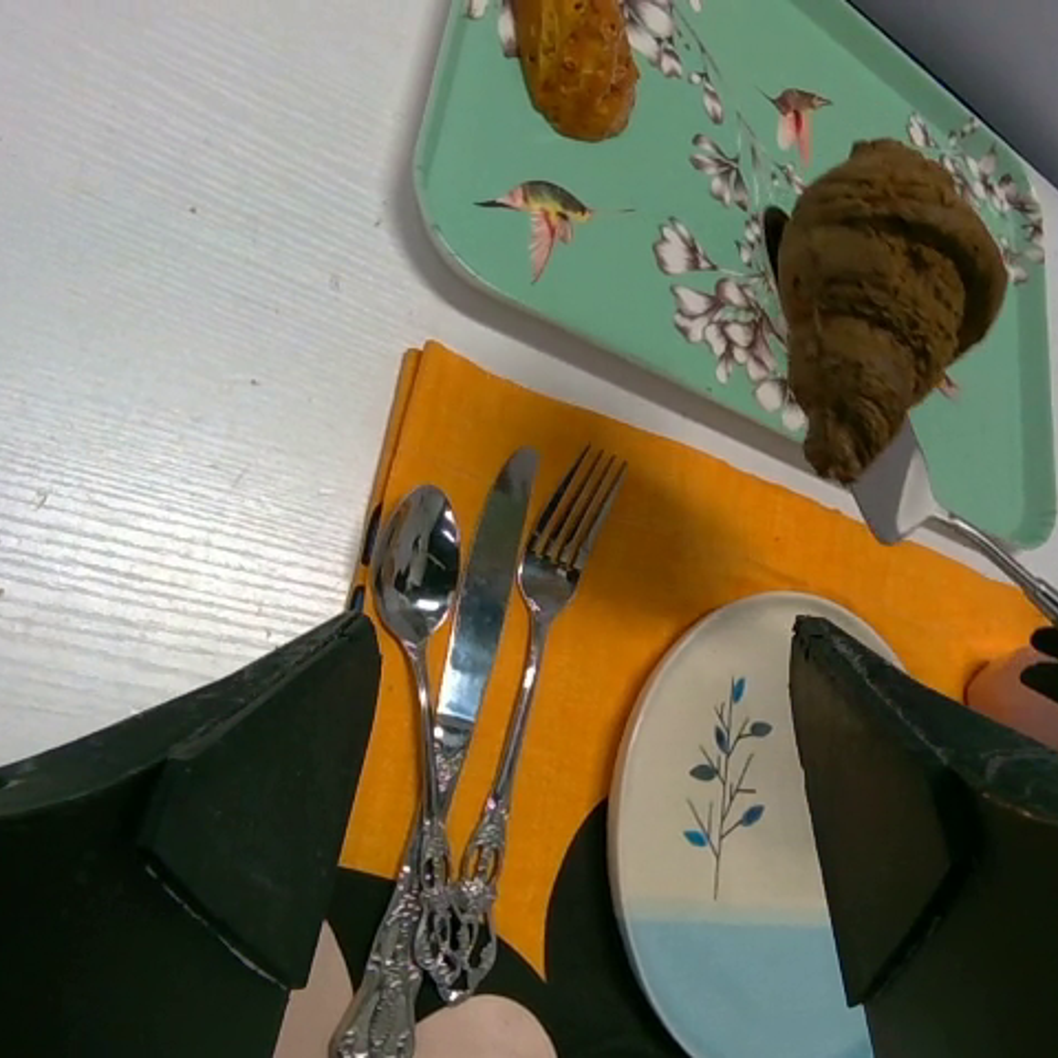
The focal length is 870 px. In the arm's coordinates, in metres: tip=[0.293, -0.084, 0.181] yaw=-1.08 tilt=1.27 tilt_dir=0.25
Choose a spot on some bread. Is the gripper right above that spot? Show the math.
Bread: at (571, 42)
Going straight down, the gripper lands at: (286, 714)
Error right in the picture ≈ 0.075 m
Error up in the picture ≈ 0.287 m
Picture right, in the arm's axes = (cos(yaw), sin(yaw)) = (cos(-1.08), sin(-1.08)) = (0.471, -0.882)
Picture up, in the arm's axes = (-sin(yaw), cos(yaw)) = (0.882, 0.471)
Move = error right × picture right + error up × picture up = 0.075 × (0.471, -0.882) + 0.287 × (0.882, 0.471) = (0.288, 0.069) m
New position = tip + move = (0.293, -0.084) + (0.288, 0.069) = (0.581, -0.015) m
Length of the move = √(0.288² + 0.069²) = 0.296 m
Lined up (within 0.02 m)? 0.296 ≥ 0.02, so no
